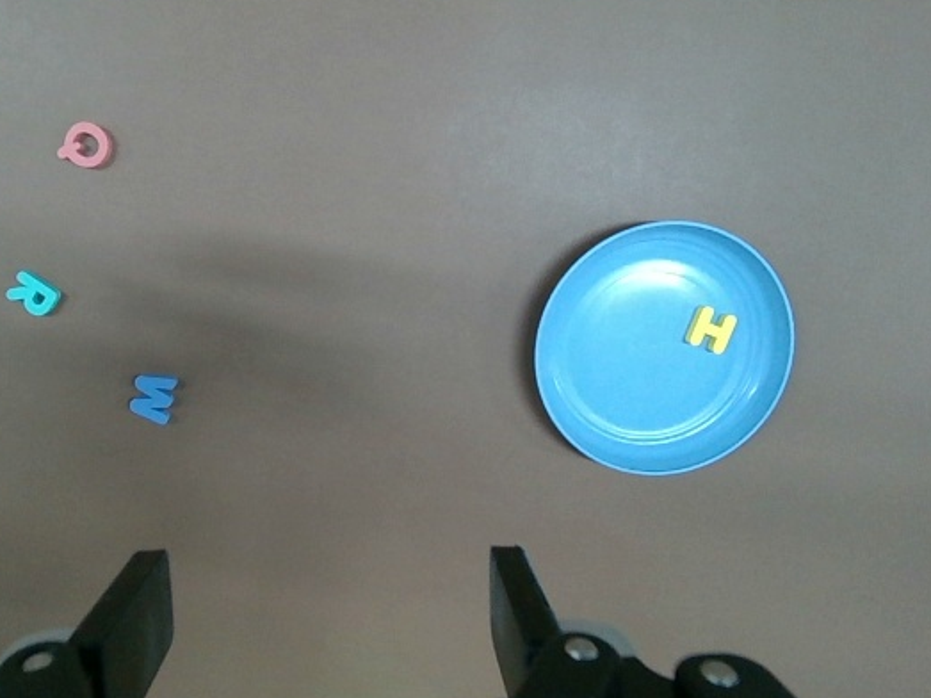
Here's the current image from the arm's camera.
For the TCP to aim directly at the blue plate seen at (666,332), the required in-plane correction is 24 cm right and 1 cm up.
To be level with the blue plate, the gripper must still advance 37 cm.
